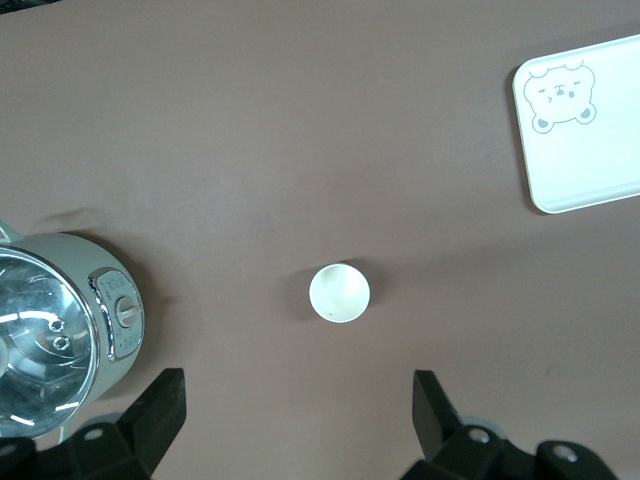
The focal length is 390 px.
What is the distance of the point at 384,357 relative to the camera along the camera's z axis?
59.3cm

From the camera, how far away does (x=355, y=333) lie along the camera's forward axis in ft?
1.935

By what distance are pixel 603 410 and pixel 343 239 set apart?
489 mm

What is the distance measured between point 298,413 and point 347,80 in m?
0.507

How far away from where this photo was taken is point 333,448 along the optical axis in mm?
608

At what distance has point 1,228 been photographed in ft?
1.505

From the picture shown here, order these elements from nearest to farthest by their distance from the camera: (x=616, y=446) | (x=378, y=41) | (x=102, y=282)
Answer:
(x=102, y=282) → (x=378, y=41) → (x=616, y=446)

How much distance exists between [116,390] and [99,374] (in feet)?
0.522

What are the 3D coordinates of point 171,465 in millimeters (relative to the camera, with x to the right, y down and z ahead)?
(-242, 353, 613)

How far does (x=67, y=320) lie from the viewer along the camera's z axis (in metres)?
0.517

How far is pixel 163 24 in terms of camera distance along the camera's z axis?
54.6 cm

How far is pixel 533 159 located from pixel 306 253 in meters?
0.358

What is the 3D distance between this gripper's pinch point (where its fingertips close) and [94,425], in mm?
79

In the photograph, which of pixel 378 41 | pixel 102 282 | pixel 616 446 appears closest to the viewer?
pixel 102 282

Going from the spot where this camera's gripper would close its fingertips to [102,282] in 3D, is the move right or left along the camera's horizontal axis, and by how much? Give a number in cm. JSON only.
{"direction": "left", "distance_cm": 26.6}

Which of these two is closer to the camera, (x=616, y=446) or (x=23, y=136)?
(x=23, y=136)

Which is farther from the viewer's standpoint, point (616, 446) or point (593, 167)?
point (616, 446)

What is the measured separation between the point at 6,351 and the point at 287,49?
559mm

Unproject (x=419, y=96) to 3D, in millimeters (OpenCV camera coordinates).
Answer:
(138, -213, 555)

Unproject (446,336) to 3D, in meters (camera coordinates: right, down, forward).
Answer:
(0.188, 0.141, 0.590)

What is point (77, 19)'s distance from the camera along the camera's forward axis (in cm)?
54.6

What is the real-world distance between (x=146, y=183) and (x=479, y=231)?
0.497 metres

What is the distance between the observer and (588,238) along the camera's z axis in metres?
0.575

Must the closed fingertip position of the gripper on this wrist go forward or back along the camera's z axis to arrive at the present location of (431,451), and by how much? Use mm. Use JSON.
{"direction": "back", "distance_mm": 42}

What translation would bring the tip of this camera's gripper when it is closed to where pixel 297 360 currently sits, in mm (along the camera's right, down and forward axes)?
(-29, 116, 430)

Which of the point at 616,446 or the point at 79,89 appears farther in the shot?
the point at 616,446

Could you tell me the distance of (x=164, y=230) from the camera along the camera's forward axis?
57.5cm
